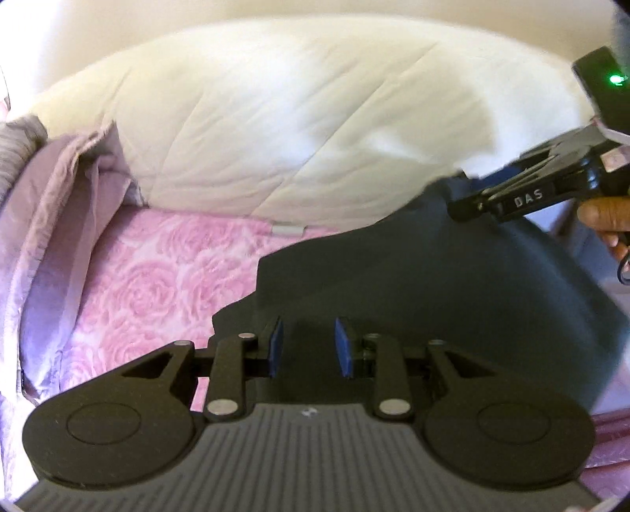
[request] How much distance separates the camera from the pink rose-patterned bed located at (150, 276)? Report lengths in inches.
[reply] 16.3 inches
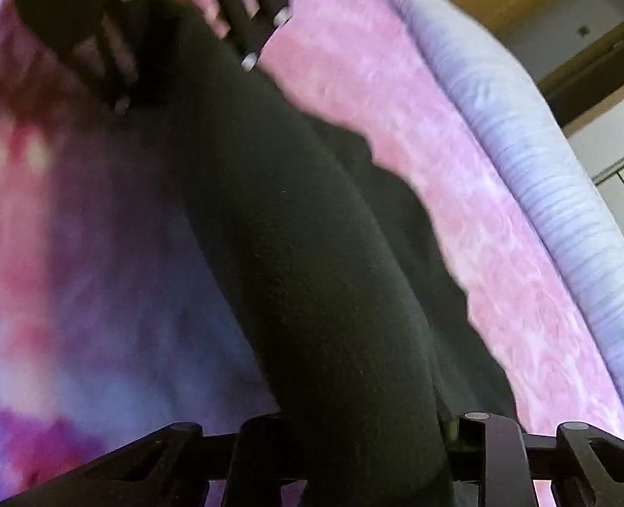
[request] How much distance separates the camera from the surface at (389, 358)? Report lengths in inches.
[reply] 3.3 inches
